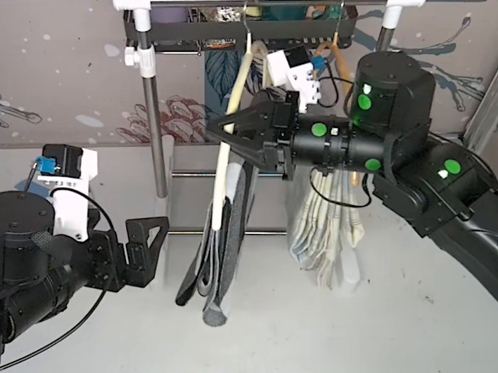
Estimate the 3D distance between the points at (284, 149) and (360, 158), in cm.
7.8
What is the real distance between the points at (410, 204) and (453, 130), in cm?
92.7
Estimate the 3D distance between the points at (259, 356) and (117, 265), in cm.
48.5
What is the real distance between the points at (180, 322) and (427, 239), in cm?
37.1
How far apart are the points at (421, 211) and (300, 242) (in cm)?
34.9
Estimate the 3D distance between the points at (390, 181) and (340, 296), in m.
0.550
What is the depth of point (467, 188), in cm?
47.9
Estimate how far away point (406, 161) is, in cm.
50.0
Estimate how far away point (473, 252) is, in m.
0.462
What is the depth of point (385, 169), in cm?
49.0
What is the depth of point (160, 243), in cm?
54.9
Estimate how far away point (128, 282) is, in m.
0.514
